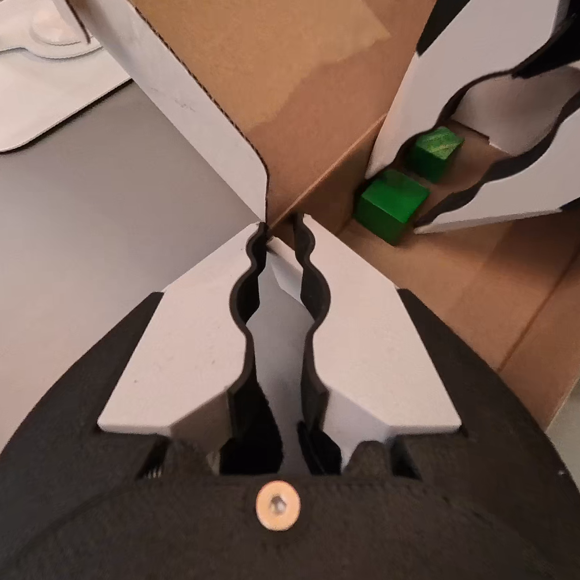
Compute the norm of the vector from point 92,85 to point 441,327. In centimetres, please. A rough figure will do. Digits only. 28
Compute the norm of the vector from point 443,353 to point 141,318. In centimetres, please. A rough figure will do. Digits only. 7
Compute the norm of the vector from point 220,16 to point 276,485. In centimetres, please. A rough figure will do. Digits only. 16
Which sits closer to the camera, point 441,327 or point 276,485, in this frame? point 276,485
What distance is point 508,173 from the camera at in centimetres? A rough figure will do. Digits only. 13
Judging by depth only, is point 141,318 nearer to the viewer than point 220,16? Yep
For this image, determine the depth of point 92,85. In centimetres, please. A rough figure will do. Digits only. 24
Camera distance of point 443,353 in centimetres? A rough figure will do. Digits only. 8
